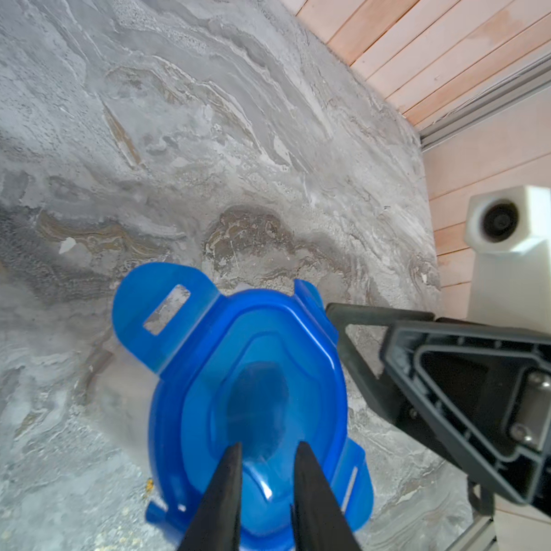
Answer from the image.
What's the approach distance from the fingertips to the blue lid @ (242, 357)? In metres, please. Roughly 0.028 metres.
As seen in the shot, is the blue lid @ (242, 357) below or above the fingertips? Above.
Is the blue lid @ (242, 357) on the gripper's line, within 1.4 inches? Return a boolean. True
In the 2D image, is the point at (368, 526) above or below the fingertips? Below.
